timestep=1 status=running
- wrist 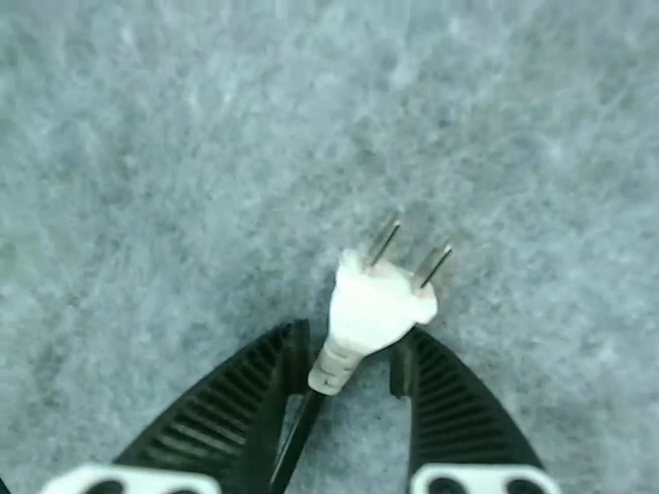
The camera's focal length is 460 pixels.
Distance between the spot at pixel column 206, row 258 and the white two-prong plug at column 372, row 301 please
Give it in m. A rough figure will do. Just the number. 0.05
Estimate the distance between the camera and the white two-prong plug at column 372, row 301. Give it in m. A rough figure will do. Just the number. 0.11
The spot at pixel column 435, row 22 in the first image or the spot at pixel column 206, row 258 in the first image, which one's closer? spot at pixel column 435, row 22 in the first image
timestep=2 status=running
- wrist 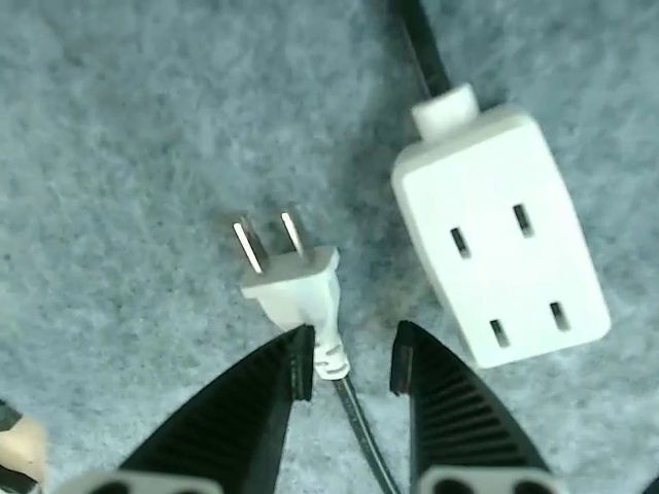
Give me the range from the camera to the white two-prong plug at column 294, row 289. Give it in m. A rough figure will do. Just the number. 0.11
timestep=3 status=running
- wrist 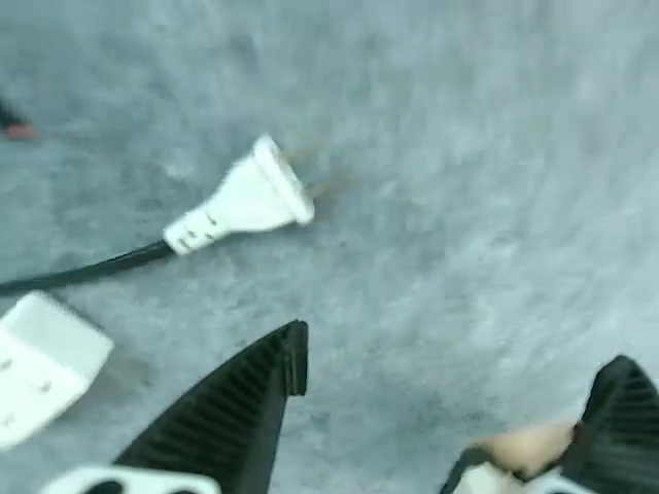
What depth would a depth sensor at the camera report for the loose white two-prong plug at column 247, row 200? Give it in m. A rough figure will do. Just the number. 0.13
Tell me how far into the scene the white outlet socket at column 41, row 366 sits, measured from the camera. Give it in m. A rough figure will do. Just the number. 0.14
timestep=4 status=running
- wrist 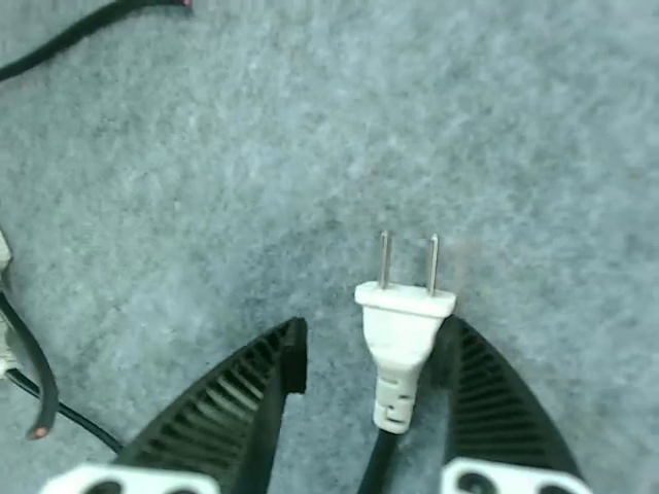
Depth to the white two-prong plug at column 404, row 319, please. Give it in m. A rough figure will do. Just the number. 0.12
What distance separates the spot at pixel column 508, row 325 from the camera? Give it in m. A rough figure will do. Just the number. 0.11
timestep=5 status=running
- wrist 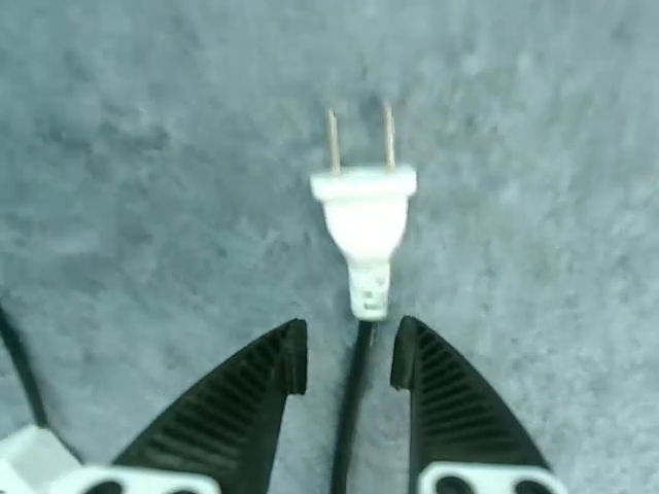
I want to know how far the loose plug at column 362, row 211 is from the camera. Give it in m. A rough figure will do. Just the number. 0.11
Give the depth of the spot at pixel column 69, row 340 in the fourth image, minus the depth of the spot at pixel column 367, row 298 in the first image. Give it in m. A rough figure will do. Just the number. 0.08
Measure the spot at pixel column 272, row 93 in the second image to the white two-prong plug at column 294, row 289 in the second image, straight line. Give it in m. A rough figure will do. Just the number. 0.05
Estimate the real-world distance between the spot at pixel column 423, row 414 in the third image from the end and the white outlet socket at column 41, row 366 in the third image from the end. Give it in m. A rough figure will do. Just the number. 0.13
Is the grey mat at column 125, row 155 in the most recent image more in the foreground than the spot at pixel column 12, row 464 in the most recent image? Yep
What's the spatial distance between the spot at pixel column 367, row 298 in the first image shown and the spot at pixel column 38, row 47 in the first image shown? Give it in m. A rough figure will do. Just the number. 0.11
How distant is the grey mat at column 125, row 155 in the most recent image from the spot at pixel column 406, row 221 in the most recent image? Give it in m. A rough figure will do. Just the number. 0.07
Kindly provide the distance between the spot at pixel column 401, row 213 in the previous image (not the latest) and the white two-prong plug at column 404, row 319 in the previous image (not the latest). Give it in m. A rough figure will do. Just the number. 0.03
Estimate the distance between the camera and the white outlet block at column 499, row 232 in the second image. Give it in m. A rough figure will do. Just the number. 0.09
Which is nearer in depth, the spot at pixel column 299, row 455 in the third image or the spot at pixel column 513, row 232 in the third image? spot at pixel column 513, row 232 in the third image
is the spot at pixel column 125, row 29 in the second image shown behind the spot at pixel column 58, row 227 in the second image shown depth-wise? Nope
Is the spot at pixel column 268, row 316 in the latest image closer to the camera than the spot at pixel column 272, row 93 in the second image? Nope
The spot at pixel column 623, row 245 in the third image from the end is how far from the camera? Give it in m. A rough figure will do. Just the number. 0.15
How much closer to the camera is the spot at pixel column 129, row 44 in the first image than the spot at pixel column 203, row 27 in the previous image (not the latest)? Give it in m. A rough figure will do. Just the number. 0.03
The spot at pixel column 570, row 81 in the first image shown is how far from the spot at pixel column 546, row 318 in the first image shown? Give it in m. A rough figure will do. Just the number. 0.06
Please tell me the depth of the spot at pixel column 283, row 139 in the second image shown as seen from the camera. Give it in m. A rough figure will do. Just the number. 0.10
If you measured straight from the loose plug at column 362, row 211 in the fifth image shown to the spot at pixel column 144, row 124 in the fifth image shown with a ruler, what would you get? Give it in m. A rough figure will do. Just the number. 0.06
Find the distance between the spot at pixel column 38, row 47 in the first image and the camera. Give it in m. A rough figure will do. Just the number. 0.12
